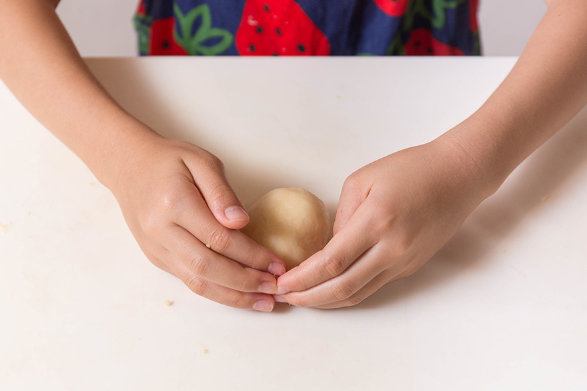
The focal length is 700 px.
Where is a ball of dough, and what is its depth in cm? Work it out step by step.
Position in the image: (289, 224)
Edges: (248, 212), (329, 235)
Apparent span = sqrt((329 - 248)^2 + (235 - 212)^2) = 84 px
True span: about 5.0 cm
Depth = focal length * true span / apparent span = 700 * 5.0 / 84 = 41.7 cm
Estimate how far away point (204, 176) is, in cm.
39.5
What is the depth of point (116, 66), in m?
0.52
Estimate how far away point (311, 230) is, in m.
0.41
